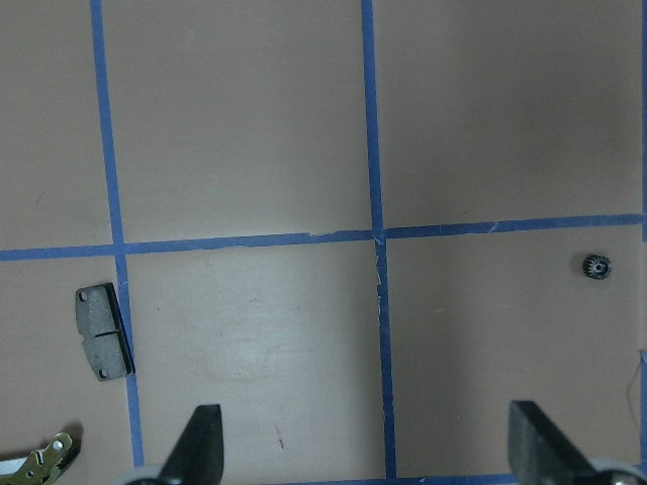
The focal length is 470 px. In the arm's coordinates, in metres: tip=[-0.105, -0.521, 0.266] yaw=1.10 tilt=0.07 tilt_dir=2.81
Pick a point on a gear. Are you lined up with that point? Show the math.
Gear: at (596, 267)
Where the gripper would land: (345, 293)
Offset right in the image ≈ 0.227 m
Offset up in the image ≈ 0.021 m
Image right, in the arm's axes = (cos(yaw), sin(yaw)) = (cos(1.10), sin(1.10)) = (0.454, 0.891)
Image up, in the arm's axes = (-sin(yaw), cos(yaw)) = (-0.891, 0.454)
Move = offset right × image right + offset up × image up = 0.227 × (0.454, 0.891) + 0.021 × (-0.891, 0.454) = (0.084, 0.212) m
Target = tip + move = (-0.105, -0.521) + (0.084, 0.212) = (-0.021, -0.309) m
Length of the move = √(0.084² + 0.212²) = 0.228 m
Lined up (within 0.02 m)? 0.228 ≥ 0.02, so no
